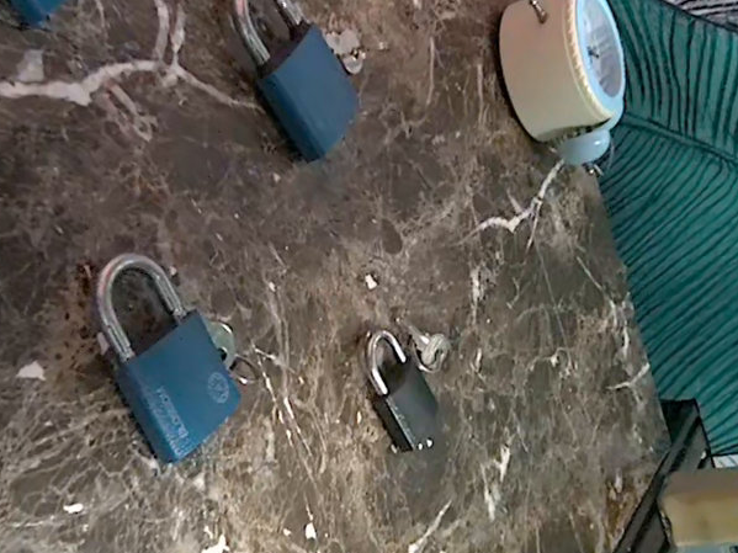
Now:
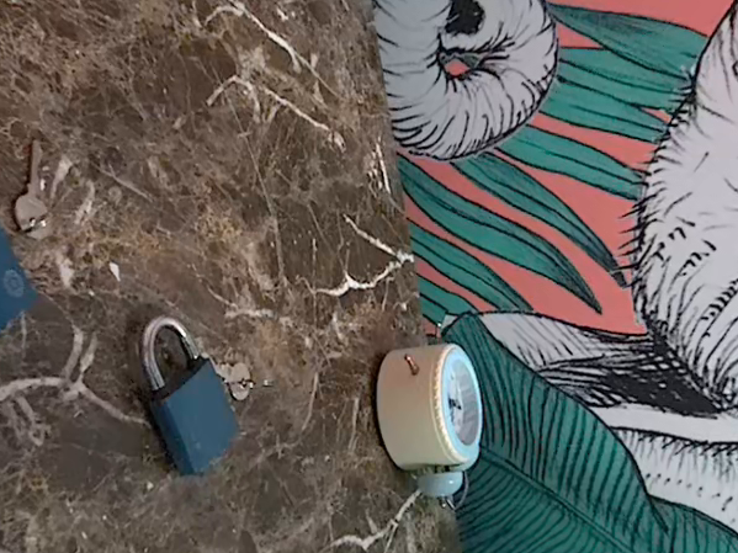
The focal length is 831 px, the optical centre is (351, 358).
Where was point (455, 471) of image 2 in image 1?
[599, 130]
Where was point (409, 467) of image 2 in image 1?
[547, 137]
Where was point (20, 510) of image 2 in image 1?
[145, 214]
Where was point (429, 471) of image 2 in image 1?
[569, 136]
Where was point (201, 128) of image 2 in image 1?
out of view
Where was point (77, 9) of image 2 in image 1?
out of view
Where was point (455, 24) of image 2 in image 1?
out of view
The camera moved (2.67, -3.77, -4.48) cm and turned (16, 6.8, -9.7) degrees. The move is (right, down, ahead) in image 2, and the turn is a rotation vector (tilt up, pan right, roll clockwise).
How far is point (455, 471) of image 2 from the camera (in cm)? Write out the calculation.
Same point in image 1: (599, 130)
Lens distortion: small, but non-square pixels can throw off triangulation
Depth ≈ 60.3 cm
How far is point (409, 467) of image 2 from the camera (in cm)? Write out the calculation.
Same point in image 1: (547, 137)
Lens distortion: small, but non-square pixels can throw off triangulation
Depth ≈ 60.9 cm
